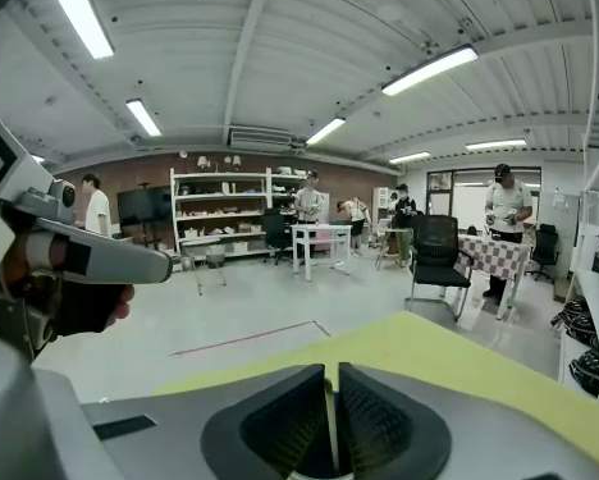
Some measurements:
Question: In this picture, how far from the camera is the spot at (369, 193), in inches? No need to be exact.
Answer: roughly 216 inches

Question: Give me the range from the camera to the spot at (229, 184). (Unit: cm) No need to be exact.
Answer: roughly 412 centimeters

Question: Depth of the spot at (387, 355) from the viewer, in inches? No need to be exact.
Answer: roughly 12 inches

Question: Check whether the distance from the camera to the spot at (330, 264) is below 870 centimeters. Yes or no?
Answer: yes

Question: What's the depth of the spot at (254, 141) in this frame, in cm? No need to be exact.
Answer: roughly 393 centimeters

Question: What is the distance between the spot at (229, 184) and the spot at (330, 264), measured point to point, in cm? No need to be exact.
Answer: roughly 270 centimeters

